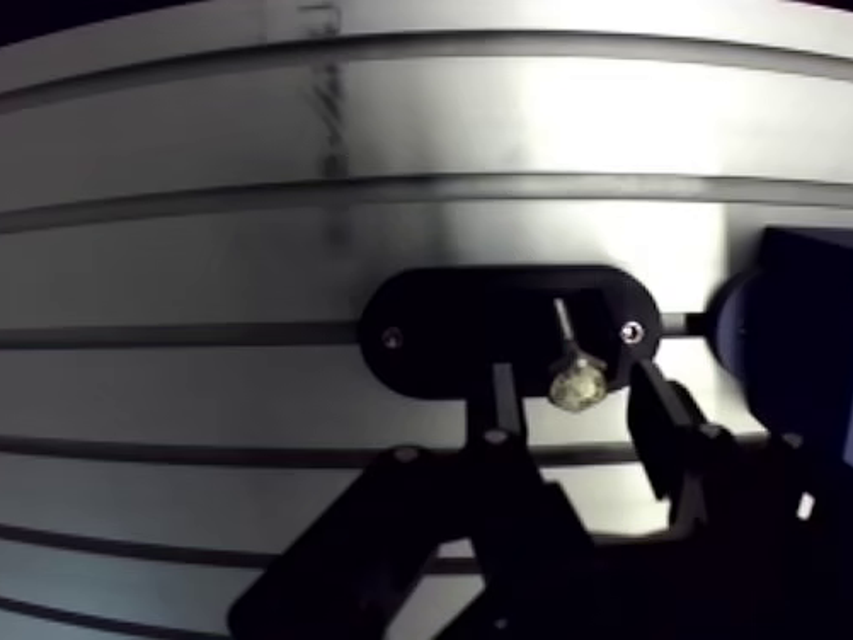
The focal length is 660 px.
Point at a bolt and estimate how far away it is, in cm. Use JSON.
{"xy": [630, 332], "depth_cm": 22.2}
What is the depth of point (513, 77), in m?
0.21
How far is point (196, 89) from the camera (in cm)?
20.8
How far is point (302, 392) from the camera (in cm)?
23.7
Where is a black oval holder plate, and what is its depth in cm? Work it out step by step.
Location: (458, 319)
Edge pixels: (358, 335), (661, 329)
Span in pixels = √((661 - 358)² + (335 - 329)²) = 303 px
Real span ≈ 10.5 cm
Depth = focal length × real span / span in pixels = 660 × 10.5 / 303 = 22.9 cm
